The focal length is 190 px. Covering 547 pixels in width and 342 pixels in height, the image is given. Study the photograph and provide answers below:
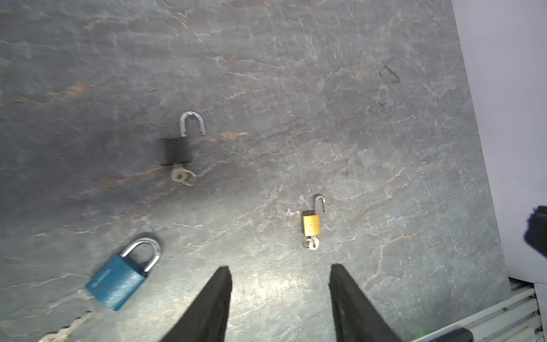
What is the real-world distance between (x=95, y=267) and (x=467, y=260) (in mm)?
559

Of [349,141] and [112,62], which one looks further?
[349,141]

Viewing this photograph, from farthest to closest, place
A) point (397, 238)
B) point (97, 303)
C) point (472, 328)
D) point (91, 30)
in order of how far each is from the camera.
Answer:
point (472, 328) → point (397, 238) → point (91, 30) → point (97, 303)

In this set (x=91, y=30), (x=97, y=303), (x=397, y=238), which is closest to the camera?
(x=97, y=303)

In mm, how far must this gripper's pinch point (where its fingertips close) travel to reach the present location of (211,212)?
158

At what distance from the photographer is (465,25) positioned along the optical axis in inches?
17.68

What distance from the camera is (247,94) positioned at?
26.6 cm

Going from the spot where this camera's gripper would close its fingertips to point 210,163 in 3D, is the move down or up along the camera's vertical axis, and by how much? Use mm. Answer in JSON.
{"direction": "up", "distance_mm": 57}

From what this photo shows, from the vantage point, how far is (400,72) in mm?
366

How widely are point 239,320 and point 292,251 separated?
0.314 ft

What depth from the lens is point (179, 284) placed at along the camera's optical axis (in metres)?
0.211

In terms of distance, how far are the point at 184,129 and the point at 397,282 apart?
369 millimetres

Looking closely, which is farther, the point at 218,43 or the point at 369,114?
the point at 369,114

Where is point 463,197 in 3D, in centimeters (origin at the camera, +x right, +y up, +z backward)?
(36.1, -5.2, -37.1)

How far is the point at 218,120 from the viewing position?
24.9 cm

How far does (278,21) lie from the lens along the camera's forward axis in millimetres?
299

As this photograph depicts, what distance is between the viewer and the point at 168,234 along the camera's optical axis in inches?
8.45

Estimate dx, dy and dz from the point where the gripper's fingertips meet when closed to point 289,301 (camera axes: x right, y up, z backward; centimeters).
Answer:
(1.7, -10.7, -15.0)

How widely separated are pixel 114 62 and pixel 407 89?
18.15 inches

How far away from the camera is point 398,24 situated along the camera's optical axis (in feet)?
1.264

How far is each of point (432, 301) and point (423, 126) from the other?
283mm

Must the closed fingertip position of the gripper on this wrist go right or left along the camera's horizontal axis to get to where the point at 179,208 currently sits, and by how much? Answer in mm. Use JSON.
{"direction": "left", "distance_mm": 112}

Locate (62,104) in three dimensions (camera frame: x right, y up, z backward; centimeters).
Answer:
(-22.7, 6.3, -20.3)

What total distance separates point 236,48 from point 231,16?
47 mm

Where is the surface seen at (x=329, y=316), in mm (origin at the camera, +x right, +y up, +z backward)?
(70, -185, -257)

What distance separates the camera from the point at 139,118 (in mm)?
222
